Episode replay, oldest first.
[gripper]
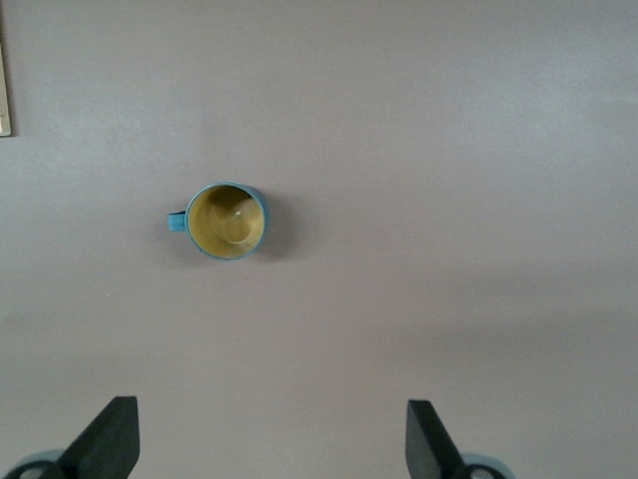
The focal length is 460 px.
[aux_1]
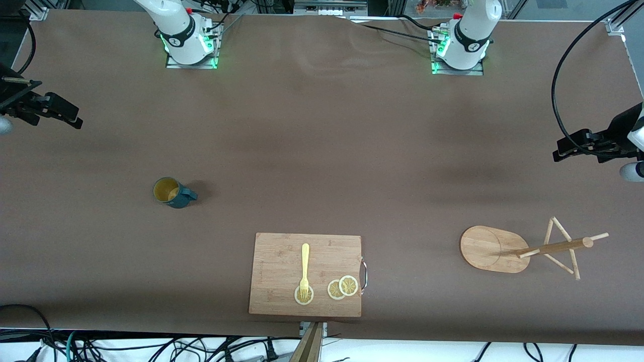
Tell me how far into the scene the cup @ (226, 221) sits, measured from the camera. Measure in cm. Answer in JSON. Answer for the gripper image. {"result_cm": 56.7}
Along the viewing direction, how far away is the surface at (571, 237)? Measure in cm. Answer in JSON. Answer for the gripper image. {"result_cm": 57.9}
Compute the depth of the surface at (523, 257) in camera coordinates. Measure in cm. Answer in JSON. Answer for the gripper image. {"result_cm": 58.1}
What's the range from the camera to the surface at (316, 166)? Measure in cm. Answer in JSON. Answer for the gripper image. {"result_cm": 56.1}
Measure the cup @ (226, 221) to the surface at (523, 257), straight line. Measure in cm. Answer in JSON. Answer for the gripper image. {"result_cm": 37.6}
